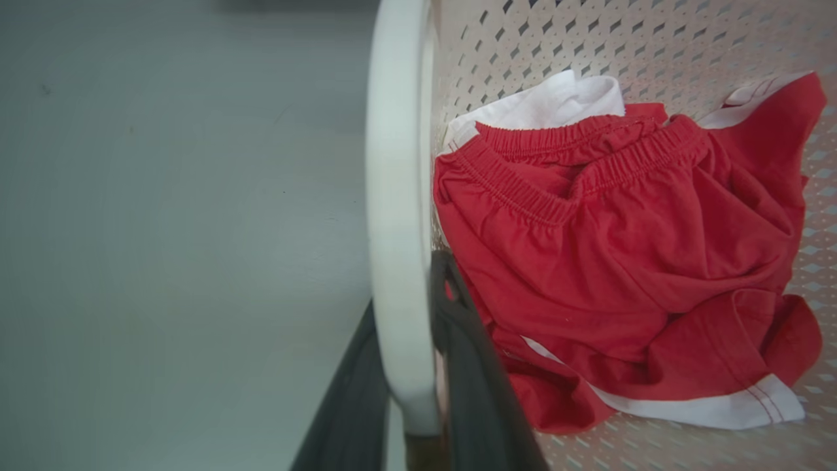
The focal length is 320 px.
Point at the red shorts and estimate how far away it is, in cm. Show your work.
Location: (620, 220)
Endpoints: (624, 117), (669, 419)
Size in the image = √((669 − 624)² + (419 − 117)²) = 305 px
Actual size ≈ 16.5 cm
Depth = focal length × actual size / size in the image = 320 × 16.5 / 305 = 17.3 cm
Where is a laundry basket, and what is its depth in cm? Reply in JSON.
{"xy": [463, 51], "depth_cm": 15.2}
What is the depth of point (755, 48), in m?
0.165
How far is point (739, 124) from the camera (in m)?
0.195
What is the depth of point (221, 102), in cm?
23.1
